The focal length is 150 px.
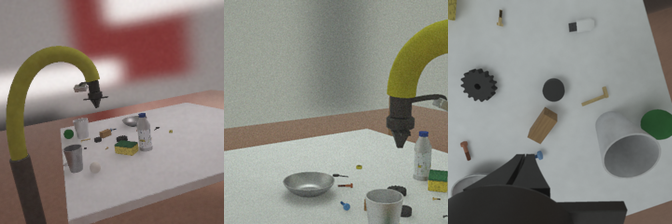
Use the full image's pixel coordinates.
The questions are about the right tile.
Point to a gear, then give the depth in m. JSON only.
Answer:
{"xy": [475, 88], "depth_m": 0.264}

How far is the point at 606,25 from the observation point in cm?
24.2

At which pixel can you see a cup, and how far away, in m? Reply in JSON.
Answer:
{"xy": [626, 149], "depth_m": 0.283}

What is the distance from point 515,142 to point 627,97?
0.247 m

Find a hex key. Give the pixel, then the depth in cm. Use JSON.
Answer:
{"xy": [597, 98], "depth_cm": 28.6}

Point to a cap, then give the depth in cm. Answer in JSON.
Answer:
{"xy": [553, 90], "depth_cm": 26.7}

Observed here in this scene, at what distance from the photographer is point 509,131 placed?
32.0 centimetres

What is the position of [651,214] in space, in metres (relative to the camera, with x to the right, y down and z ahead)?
(0.995, 1.107, 1.663)

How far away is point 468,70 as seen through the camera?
0.875ft

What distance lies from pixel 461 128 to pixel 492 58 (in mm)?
162

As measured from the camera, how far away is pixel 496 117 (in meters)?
0.305

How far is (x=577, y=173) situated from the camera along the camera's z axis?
1.224 ft

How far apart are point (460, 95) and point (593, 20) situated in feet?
0.862

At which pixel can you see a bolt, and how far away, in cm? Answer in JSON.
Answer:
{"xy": [539, 155], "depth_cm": 32.6}

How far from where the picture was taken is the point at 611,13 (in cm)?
23.5

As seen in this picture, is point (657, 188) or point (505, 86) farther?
point (657, 188)

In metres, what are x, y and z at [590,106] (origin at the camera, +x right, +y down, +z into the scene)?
(0.060, -0.011, 0.299)

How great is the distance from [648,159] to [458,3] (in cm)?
37.4

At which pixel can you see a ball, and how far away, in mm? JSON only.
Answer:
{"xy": [657, 124], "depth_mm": 262}

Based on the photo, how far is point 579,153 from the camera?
13.64 inches

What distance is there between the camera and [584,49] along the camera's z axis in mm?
256

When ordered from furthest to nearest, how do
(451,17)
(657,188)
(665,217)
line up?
1. (665,217)
2. (657,188)
3. (451,17)

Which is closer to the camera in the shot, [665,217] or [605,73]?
[605,73]
